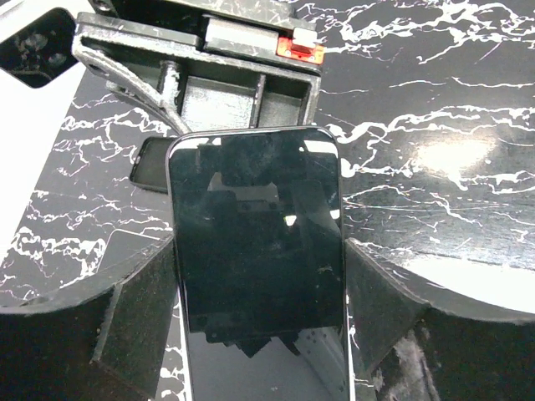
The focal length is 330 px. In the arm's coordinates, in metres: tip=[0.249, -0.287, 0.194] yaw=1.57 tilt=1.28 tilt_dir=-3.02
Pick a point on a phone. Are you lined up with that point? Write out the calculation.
Phone: pixel (255, 192)
Spot straight below the gripper: (264, 245)
Offset right in the image ~ 0.008 m (as if seen from straight overhead; perspective puts the point's pixel left of the landing spot)
Offset up in the image ~ 0.013 m
Image right, in the arm's axes = (cos(yaw), sin(yaw)) = (cos(1.57), sin(1.57)) = (0.001, 1.000)
Image up, in the arm's axes = (-sin(yaw), cos(yaw)) = (-1.000, 0.001)
Move = offset right * image right + offset up * image up = 0.008 * (0.001, 1.000) + 0.013 * (-1.000, 0.001) = (-0.013, 0.008) m
Goal = tip + move = (0.249, -0.287) + (-0.013, 0.008) = (0.236, -0.279) m
Distance to move = sqrt((-0.013)**2 + 0.008**2) = 0.015 m
Lined up (within 0.02 m)? 0.015 < 0.02, so yes
